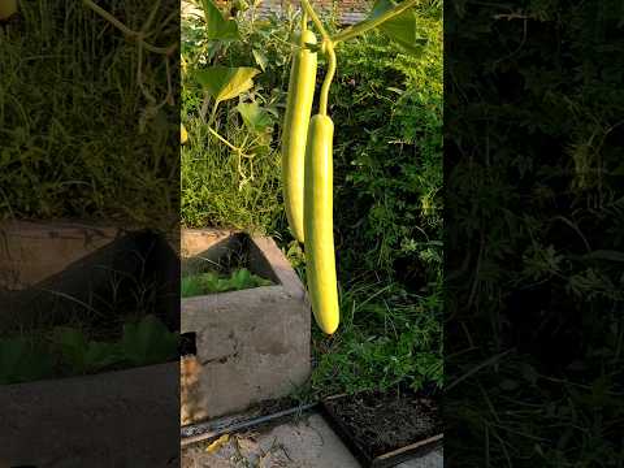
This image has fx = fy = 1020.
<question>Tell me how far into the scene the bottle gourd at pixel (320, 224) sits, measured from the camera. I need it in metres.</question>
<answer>2.31</answer>
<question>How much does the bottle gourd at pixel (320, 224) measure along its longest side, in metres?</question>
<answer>0.49</answer>
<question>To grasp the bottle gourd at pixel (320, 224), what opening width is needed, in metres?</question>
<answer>0.06</answer>
